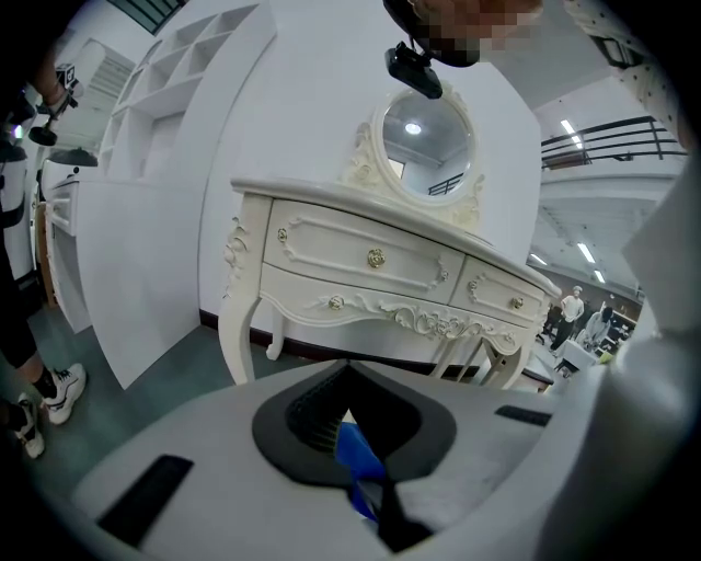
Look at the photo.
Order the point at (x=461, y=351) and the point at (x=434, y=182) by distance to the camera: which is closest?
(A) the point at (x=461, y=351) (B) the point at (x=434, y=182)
B
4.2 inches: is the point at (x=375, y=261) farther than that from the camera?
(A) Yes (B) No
A
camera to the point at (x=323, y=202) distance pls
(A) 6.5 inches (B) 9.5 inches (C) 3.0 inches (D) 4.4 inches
B
